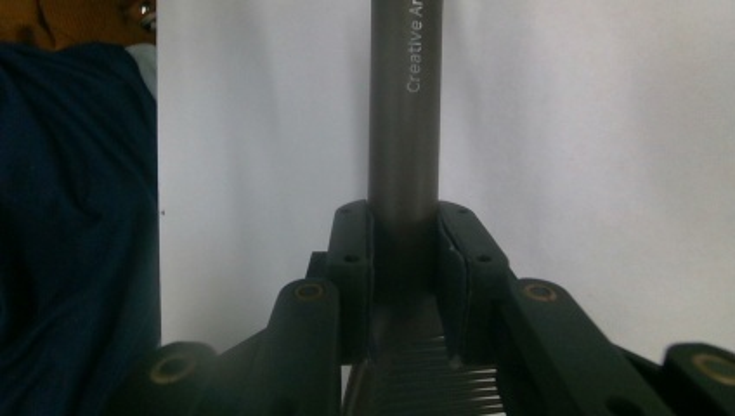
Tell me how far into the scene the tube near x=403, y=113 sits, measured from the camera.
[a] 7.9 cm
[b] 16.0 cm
a
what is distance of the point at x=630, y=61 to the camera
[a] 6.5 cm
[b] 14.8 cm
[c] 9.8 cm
b
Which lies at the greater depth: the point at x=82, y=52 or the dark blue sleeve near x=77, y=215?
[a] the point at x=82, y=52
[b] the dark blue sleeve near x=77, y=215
a
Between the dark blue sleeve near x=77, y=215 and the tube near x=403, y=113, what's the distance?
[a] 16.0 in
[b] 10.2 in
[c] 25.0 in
b
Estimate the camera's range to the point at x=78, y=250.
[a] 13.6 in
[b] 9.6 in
b
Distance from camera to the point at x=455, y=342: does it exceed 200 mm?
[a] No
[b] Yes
a
